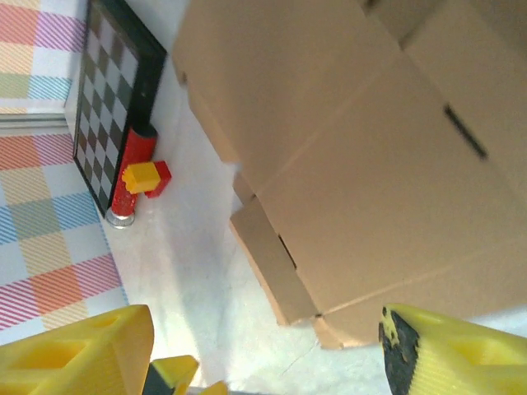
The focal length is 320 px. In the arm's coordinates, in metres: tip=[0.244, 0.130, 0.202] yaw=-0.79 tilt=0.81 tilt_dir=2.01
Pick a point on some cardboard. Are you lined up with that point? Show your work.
Cardboard: at (478, 72)
Spot straight below the gripper: (450, 208)
Gap right in the image ≈ 0.007 m
Gap up in the image ≈ 0.085 m
Image right, in the arm's axes = (cos(yaw), sin(yaw)) = (cos(-0.79), sin(-0.79)) = (0.704, -0.710)
Image up, in the arm's axes = (-sin(yaw), cos(yaw)) = (0.710, 0.704)
Move = gap right * image right + gap up * image up = 0.007 * (0.704, -0.710) + 0.085 * (0.710, 0.704) = (0.065, 0.055) m
Goal = tip + move = (0.244, 0.130) + (0.065, 0.055) = (0.309, 0.185) m
Length of the move = sqrt(0.065^2 + 0.055^2) = 0.085 m
Lined up (within 0.02 m)? 0.085 >= 0.02, so no
